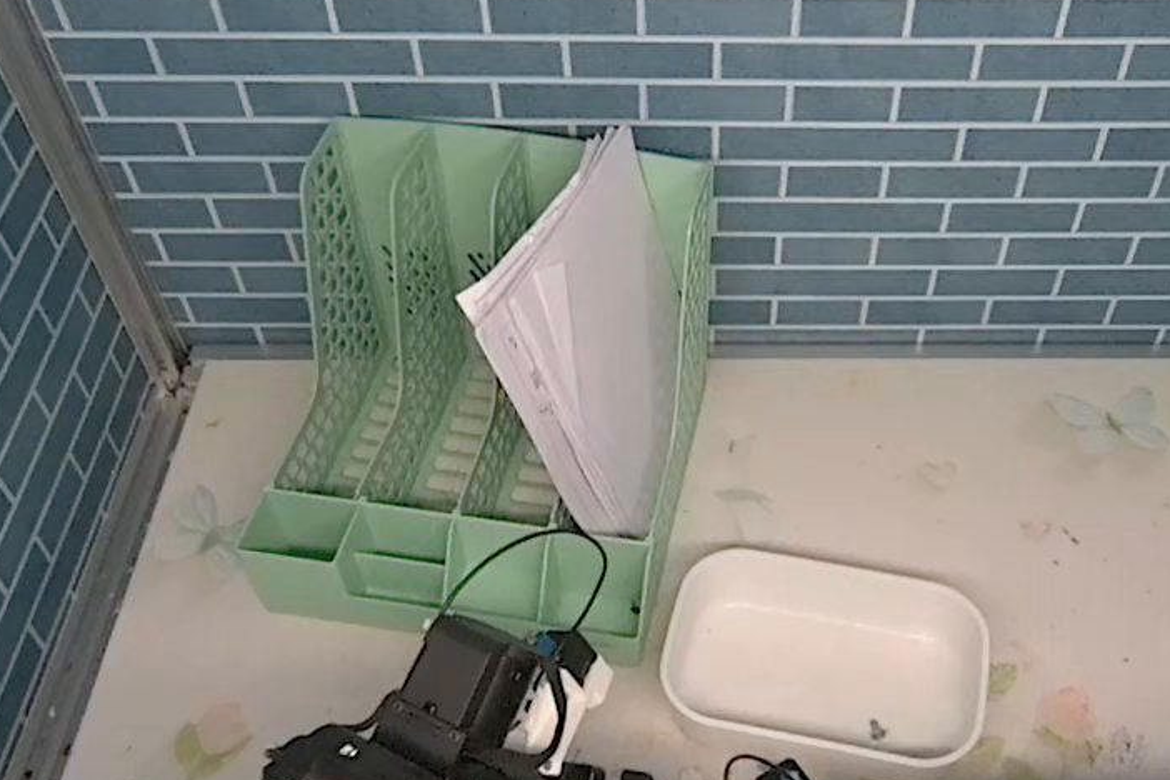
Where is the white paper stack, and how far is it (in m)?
(579, 322), 0.927 m
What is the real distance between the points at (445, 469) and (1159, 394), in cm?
69.9
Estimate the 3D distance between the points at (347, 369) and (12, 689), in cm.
37.9
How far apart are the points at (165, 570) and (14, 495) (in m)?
0.13
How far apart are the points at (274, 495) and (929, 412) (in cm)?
60.1
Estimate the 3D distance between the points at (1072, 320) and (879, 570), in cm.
40.6
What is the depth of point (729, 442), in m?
1.16
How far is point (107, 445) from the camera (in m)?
1.17
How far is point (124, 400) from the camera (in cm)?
119.6
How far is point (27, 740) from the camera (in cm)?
101.4
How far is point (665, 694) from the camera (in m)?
0.92
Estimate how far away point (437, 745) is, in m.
0.65
